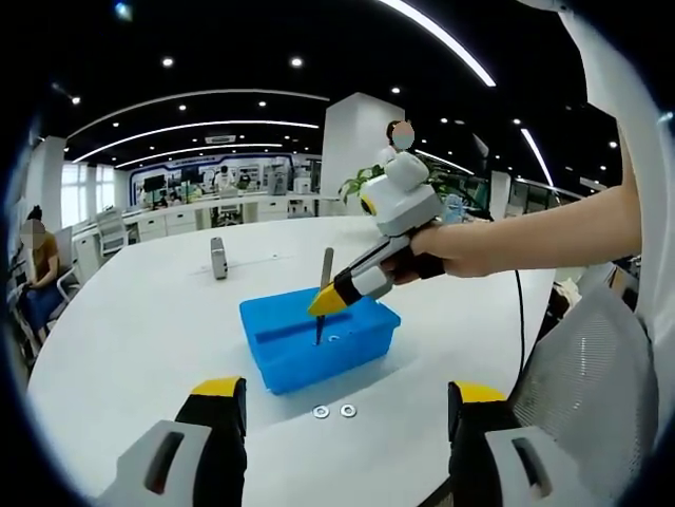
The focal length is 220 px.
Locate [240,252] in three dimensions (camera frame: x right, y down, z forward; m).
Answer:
(-0.317, -0.060, 0.594)

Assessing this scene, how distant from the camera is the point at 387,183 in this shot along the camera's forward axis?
20.7 centimetres

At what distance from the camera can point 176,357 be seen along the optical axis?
0.210 metres

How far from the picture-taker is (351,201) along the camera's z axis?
2757mm

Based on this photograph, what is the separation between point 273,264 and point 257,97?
12.654 feet

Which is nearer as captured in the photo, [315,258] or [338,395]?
[338,395]

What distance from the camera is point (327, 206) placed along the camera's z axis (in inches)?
128.20

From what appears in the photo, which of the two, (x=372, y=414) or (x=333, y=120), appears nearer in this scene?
(x=372, y=414)

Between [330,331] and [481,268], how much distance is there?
0.211 metres

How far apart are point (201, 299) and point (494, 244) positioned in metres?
0.453

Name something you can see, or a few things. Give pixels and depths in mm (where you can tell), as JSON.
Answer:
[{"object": "tweezers", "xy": [324, 278], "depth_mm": 247}, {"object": "table washers", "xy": [320, 411], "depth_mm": 186}, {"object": "office chair", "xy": [590, 370]}, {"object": "container", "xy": [301, 368], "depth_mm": 194}]

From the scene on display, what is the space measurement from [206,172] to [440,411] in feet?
18.350

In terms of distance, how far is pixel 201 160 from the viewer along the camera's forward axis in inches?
148.71

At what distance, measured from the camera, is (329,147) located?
3150 millimetres

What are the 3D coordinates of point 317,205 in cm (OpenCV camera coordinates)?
(-50.8, -109.9, 345.5)

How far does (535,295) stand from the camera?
0.453 m

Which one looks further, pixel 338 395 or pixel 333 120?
pixel 333 120

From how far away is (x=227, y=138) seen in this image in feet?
12.654
